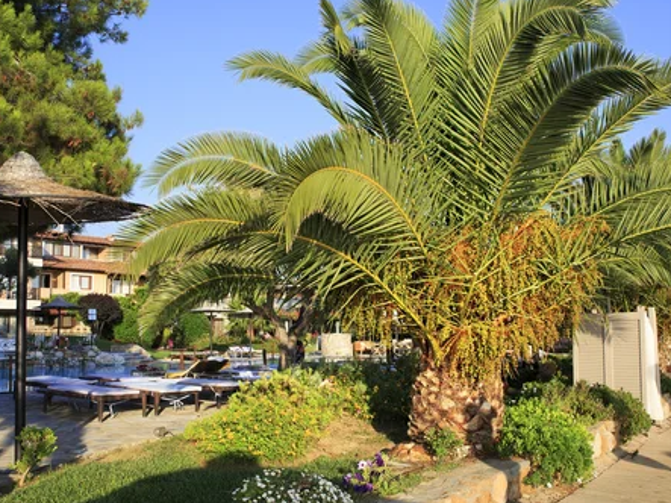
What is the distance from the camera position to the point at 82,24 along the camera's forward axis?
11248 mm

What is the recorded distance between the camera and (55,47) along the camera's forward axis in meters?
11.4

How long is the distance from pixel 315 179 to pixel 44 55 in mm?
5851

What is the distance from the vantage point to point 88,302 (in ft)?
129

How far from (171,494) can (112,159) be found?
18.6 ft

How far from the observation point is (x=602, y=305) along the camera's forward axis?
12.5m

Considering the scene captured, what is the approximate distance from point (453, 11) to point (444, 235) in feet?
8.11

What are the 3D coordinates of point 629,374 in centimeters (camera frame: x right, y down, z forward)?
(460, 193, 1175)

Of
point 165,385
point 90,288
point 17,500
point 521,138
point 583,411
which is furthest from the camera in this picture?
point 90,288

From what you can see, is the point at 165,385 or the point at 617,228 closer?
the point at 617,228

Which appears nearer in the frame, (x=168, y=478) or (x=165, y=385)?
(x=168, y=478)

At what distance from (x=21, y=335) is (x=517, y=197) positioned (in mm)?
4844

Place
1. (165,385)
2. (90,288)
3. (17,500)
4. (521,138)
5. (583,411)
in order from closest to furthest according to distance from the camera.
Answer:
(17,500)
(521,138)
(583,411)
(165,385)
(90,288)

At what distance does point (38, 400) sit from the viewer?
47.7 feet

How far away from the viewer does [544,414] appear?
814 centimetres

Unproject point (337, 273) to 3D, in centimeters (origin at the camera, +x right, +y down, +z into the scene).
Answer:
(2, 21, 733)

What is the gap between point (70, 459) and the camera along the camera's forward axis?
8.05m

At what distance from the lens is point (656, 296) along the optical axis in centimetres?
1485

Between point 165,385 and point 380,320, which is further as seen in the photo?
point 165,385

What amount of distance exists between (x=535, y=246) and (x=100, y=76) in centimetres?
722

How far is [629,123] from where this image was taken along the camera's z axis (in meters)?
8.05

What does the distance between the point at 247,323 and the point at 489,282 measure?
38.3 metres

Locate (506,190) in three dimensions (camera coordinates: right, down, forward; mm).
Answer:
(1730, -620, 7644)
